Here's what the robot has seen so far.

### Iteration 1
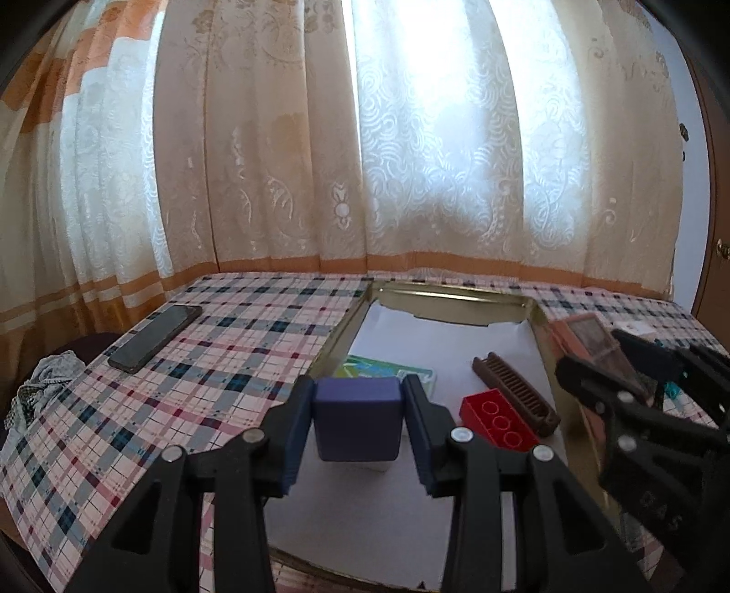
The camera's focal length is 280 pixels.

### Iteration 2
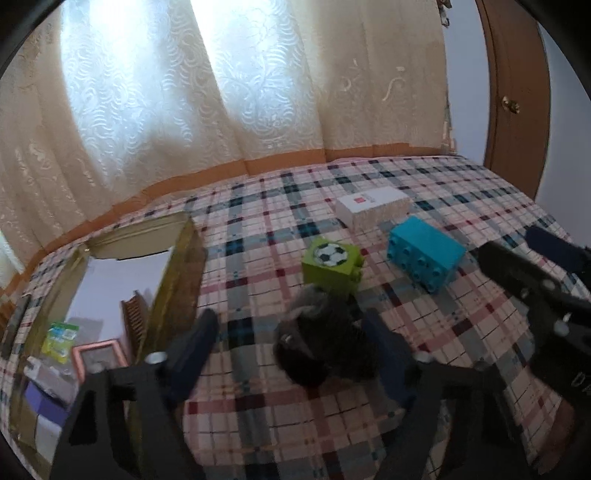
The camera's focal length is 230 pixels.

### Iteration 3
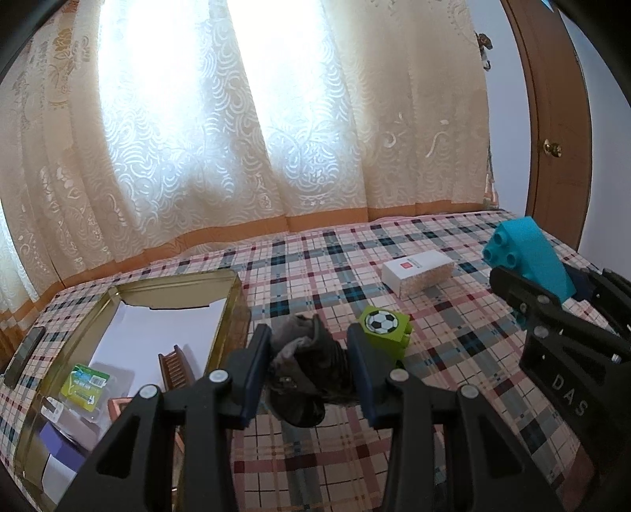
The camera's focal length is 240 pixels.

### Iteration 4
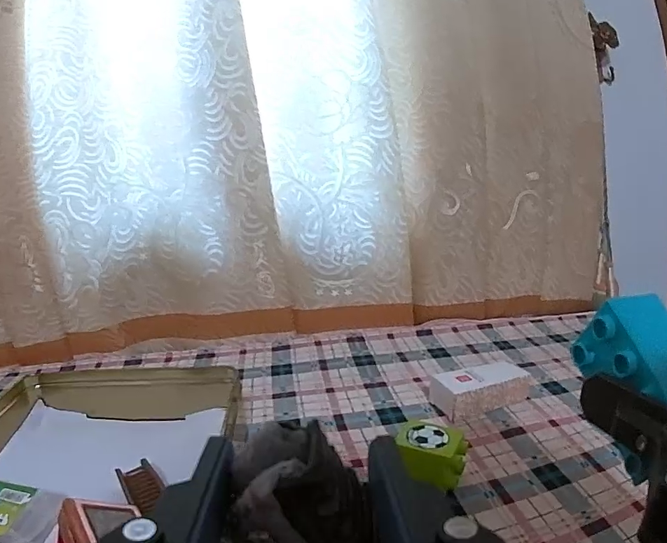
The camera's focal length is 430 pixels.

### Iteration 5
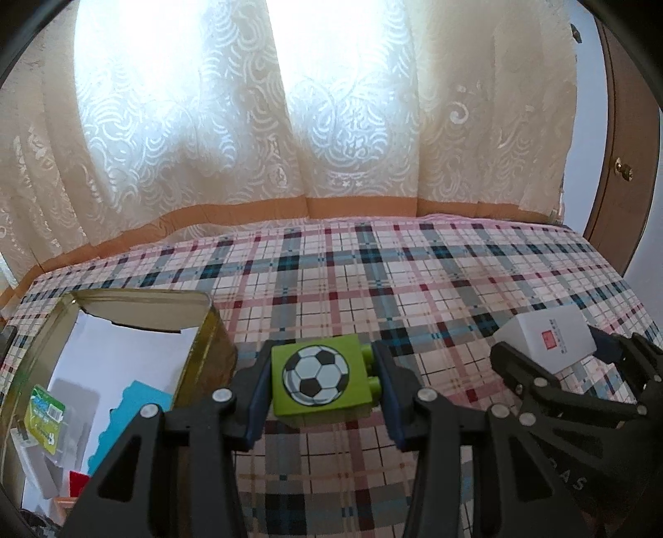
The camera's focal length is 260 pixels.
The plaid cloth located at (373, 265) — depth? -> About 25.1 cm
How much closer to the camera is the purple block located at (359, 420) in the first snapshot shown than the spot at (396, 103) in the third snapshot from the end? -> 20.8 cm
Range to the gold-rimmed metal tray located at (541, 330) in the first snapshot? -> About 24.5 cm
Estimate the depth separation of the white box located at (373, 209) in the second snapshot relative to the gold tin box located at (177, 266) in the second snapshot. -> About 5.7 cm
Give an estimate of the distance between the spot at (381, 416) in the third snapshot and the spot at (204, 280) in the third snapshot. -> About 23.4 cm
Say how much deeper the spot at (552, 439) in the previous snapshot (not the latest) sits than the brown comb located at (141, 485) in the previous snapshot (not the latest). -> About 6.6 cm
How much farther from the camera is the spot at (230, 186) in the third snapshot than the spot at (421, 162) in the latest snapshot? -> 7.9 cm
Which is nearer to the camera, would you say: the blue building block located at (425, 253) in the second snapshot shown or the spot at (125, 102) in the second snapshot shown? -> The blue building block located at (425, 253) in the second snapshot shown
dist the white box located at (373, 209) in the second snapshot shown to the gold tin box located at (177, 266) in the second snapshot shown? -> About 19.5 cm
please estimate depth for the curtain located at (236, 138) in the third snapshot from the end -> About 31.4 cm
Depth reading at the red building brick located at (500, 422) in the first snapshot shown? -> About 16.4 cm
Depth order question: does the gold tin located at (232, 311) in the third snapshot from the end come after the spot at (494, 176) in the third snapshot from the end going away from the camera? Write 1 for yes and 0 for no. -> 0
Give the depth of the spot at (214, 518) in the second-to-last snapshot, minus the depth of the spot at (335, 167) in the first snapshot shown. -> -32.2 cm
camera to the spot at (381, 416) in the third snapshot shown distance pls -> About 6.1 cm
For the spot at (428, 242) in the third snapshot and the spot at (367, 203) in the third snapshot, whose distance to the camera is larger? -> The spot at (367, 203) in the third snapshot
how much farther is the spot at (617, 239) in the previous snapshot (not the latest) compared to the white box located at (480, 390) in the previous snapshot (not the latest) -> About 31.9 cm
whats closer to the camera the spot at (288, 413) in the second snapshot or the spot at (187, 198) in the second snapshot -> The spot at (288, 413) in the second snapshot
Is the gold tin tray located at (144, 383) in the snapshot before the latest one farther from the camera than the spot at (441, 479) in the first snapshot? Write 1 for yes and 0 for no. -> 1
